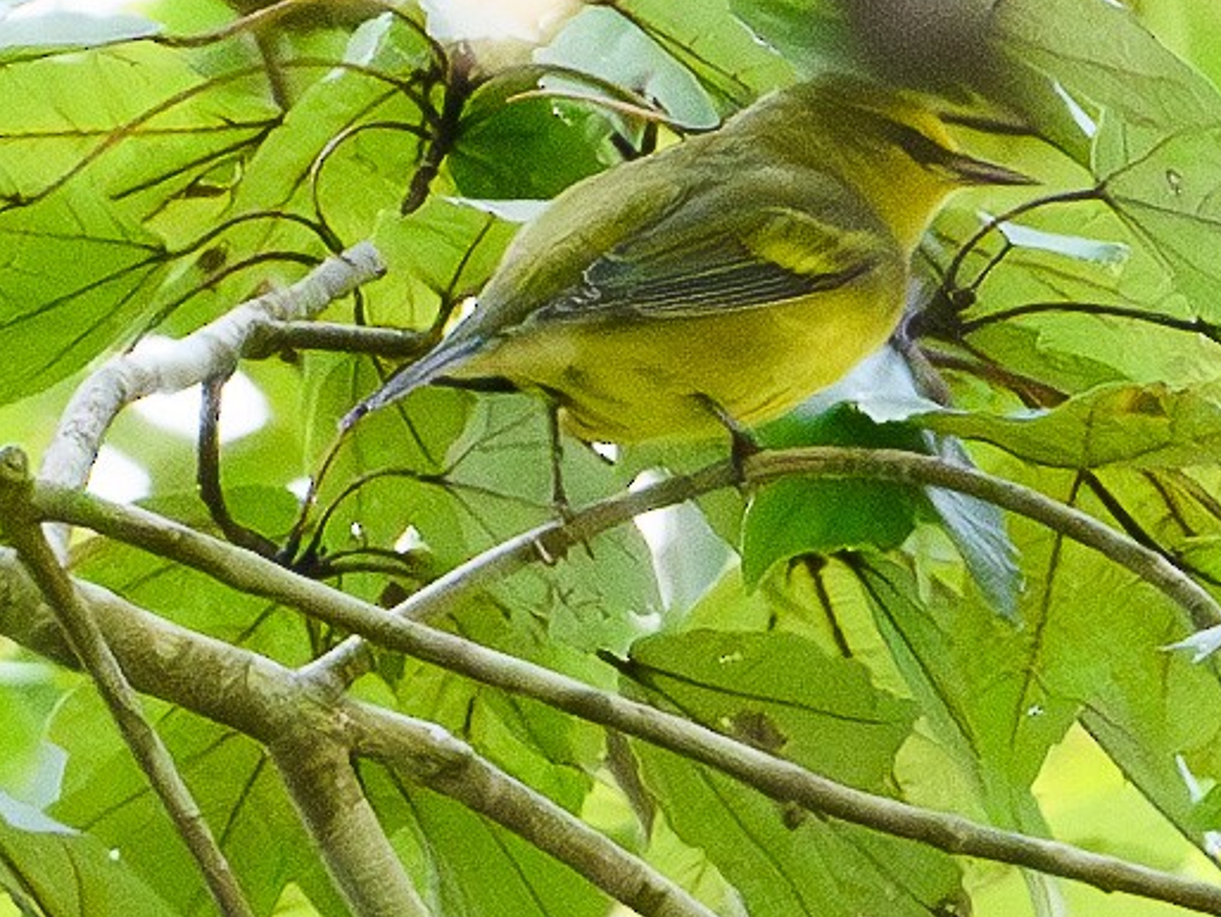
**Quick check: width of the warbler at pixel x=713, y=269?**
2.0 inches, roughly.

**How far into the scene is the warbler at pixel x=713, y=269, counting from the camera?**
Roughly 23.1 inches from the viewpoint.

